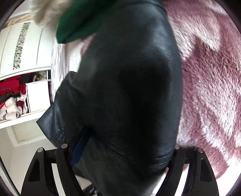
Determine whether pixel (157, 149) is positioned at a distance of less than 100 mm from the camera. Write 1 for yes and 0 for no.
1
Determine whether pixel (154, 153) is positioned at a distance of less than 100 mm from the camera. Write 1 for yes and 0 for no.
1
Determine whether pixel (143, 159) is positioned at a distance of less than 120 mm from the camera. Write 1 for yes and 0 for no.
1
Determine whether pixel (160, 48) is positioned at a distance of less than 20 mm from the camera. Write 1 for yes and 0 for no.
0
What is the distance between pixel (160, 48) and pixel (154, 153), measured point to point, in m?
Approximately 0.081 m.
